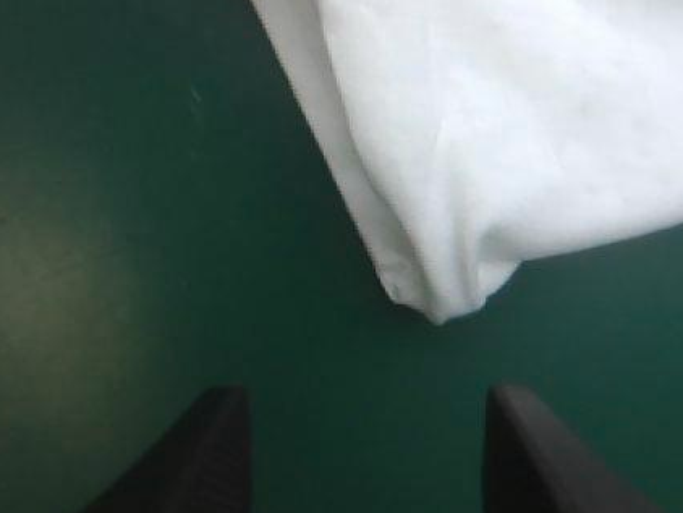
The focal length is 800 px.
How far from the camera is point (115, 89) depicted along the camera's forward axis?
0.639 ft

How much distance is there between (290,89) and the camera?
0.194 m

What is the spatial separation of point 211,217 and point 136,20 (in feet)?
0.165

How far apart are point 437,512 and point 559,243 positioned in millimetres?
80

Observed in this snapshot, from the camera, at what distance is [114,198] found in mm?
200

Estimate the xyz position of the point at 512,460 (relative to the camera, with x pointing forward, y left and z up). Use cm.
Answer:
(10.2, -2.2, -2.6)

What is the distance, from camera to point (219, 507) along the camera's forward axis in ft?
0.326

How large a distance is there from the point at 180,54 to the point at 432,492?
13.0cm

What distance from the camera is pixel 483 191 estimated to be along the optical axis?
0.186 metres

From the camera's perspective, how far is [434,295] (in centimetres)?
19.1

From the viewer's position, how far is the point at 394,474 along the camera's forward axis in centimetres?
21.4

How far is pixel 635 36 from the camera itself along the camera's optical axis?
19.2cm

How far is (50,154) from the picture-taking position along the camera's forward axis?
19.7 cm

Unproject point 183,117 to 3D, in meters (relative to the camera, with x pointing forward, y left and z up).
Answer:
(0.196, 0.039, 0.034)

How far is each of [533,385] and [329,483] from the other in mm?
59

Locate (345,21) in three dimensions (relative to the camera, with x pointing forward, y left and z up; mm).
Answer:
(180, -1, 53)

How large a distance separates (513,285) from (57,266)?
0.377ft

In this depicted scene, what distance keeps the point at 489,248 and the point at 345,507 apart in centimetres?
8.0
